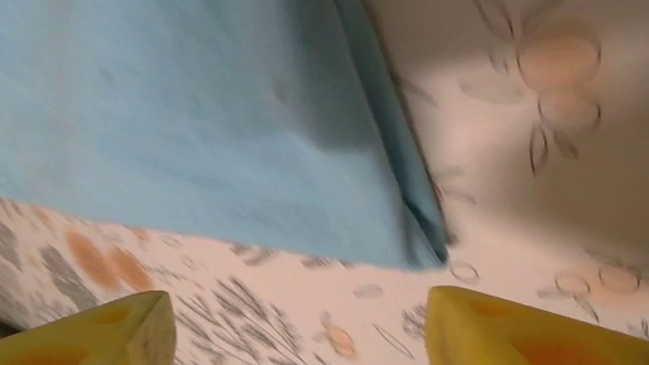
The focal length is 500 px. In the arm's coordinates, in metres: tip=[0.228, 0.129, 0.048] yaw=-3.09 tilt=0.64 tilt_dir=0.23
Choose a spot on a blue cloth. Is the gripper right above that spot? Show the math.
Blue cloth: pixel (126, 15)
Where the gripper would land: (376, 220)
Offset right in the picture: about -0.069 m
Offset up in the picture: about 0.038 m
Picture right, in the arm's axes = (cos(yaw), sin(yaw)) = (cos(-3.09), sin(-3.09)) = (-0.999, -0.052)
Picture up, in the arm's axes = (-sin(yaw), cos(yaw)) = (0.052, -0.999)
Move = offset right * picture right + offset up * picture up = -0.069 * (-0.999, -0.052) + 0.038 * (0.052, -0.999) = (0.071, -0.034) m
Target = tip + move = (0.228, 0.129) + (0.071, -0.034) = (0.299, 0.095) m
Distance to move = sqrt(0.071^2 + (-0.034)^2) = 0.079 m
Lined up (within 0.02 m)? 0.079 >= 0.02, so no
